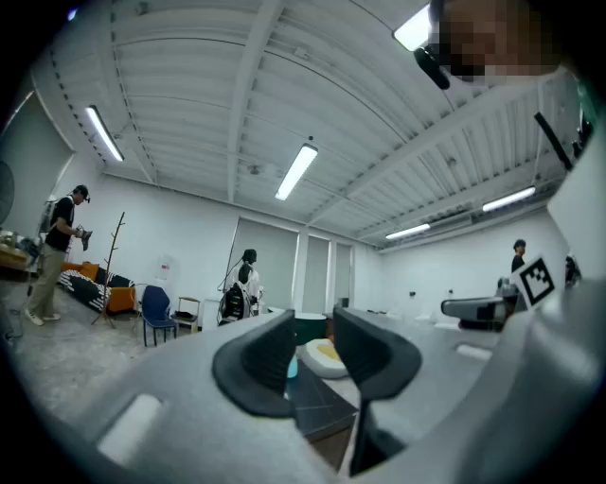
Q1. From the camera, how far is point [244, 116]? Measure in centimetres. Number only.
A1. 156.2

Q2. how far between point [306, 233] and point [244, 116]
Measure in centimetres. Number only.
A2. 348.3

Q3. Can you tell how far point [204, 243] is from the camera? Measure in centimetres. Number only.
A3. 298.2

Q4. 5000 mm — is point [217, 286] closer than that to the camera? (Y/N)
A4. Y

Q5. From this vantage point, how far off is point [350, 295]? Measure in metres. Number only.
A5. 4.449

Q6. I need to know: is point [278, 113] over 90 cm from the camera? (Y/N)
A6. Y

